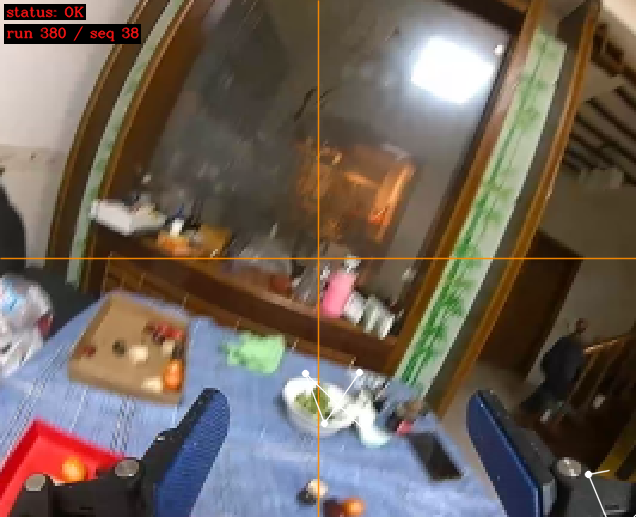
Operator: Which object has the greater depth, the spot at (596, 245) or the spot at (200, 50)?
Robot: the spot at (596, 245)
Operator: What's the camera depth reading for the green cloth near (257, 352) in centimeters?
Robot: 80 cm
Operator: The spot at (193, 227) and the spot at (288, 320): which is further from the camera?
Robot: the spot at (193, 227)
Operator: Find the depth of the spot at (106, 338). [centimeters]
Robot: 61 cm
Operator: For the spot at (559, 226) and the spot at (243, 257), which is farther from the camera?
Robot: the spot at (559, 226)
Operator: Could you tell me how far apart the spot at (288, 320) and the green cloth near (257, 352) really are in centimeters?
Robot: 30 cm
